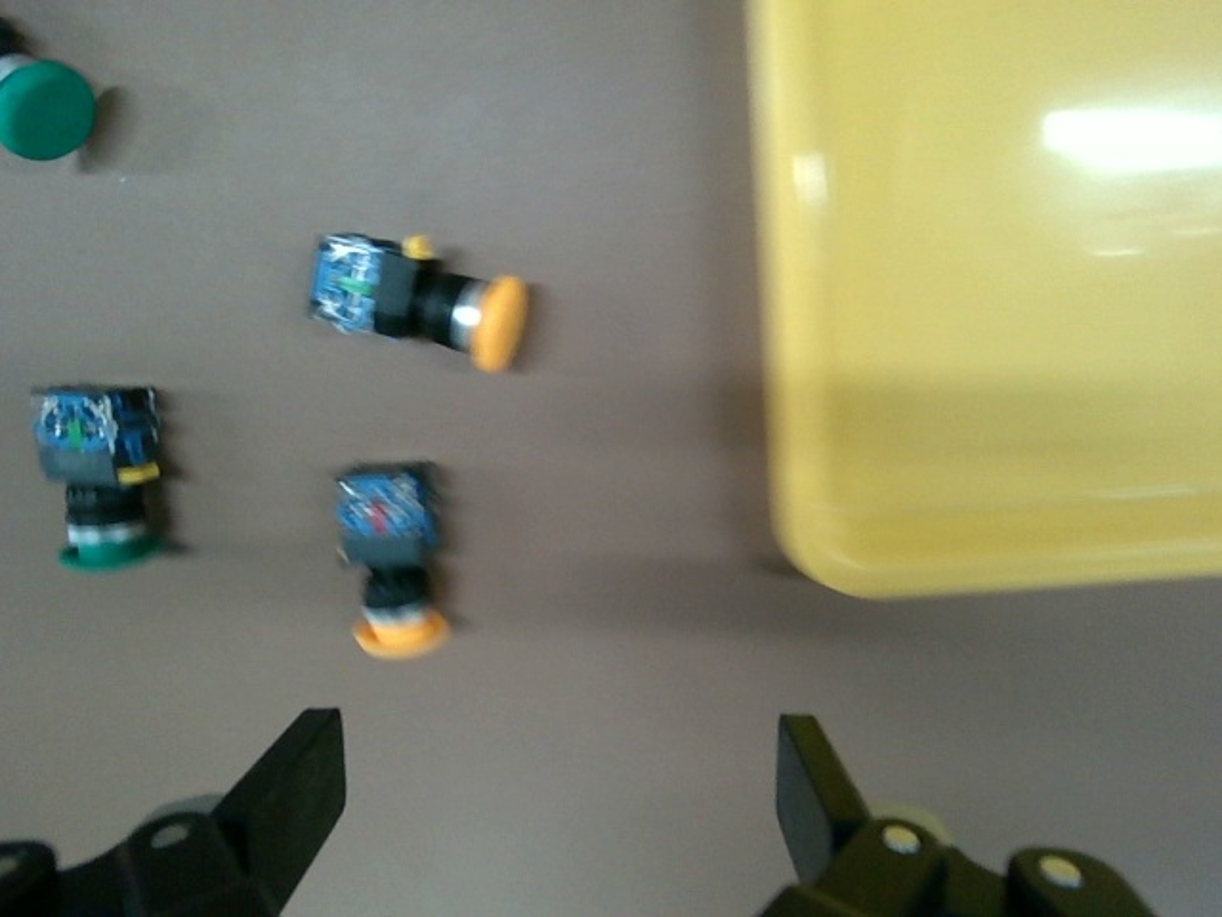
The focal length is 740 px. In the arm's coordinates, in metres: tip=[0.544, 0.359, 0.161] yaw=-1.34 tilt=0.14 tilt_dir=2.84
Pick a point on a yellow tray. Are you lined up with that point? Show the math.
Yellow tray: at (990, 195)
Where the gripper would land: (614, 507)
Error right in the image ≈ 0.147 m
Error up in the image ≈ 0.128 m
Image right, in the arm's axes = (cos(yaw), sin(yaw)) = (cos(-1.34), sin(-1.34)) = (0.229, -0.973)
Image up, in the arm's axes = (-sin(yaw), cos(yaw)) = (0.973, 0.229)
Move = error right × image right + error up × image up = 0.147 × (0.229, -0.973) + 0.128 × (0.973, 0.229) = (0.158, -0.114) m
New position = tip + move = (0.544, 0.359) + (0.158, -0.114) = (0.702, 0.245) m
Length of the move = √(0.158² + (-0.114)²) = 0.195 m
Lined up (within 0.02 m)? 0.195 ≥ 0.02, so no
